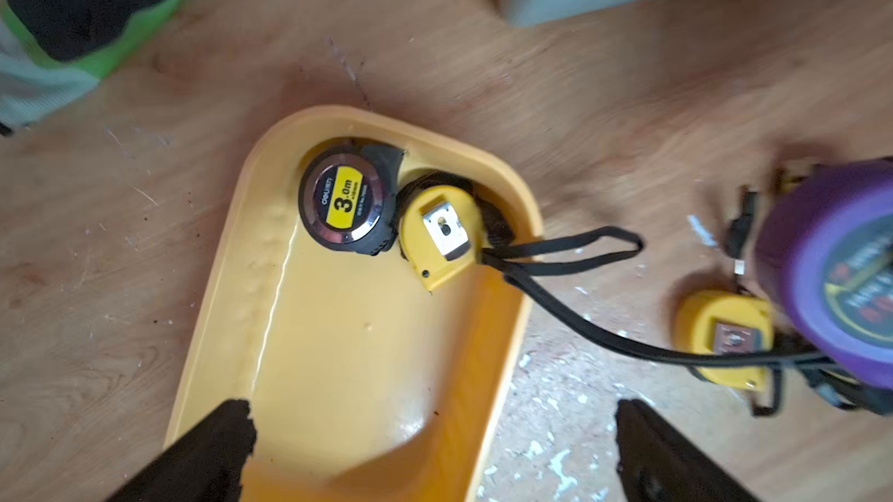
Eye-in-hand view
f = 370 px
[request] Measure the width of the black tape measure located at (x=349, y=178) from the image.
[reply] 59 mm
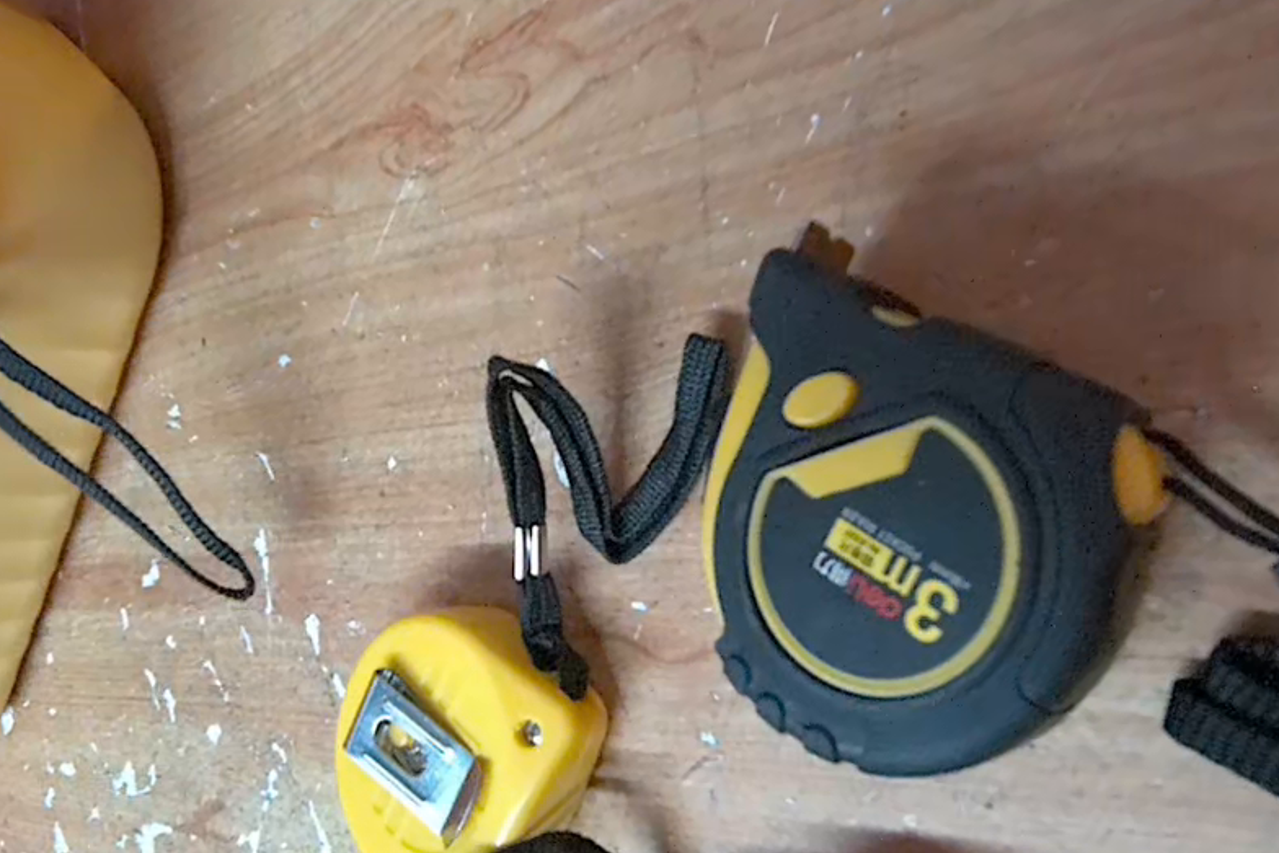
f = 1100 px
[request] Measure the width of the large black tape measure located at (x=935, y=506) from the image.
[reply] 60 mm
